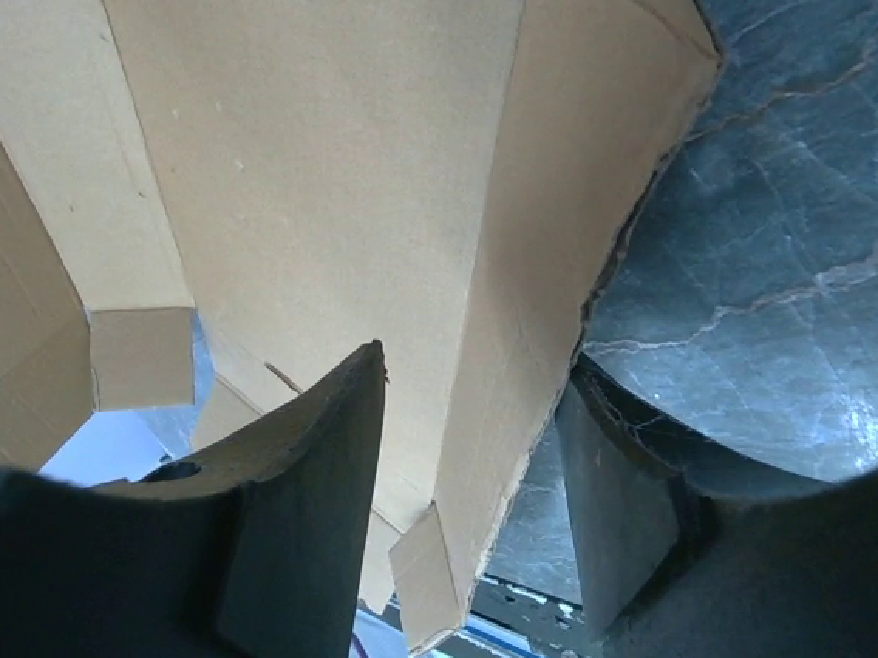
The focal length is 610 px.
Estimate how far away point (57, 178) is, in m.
0.269
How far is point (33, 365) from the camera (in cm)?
29.7
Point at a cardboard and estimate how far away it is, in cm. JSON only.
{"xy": [53, 87], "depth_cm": 23.9}
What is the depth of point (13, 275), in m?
0.276
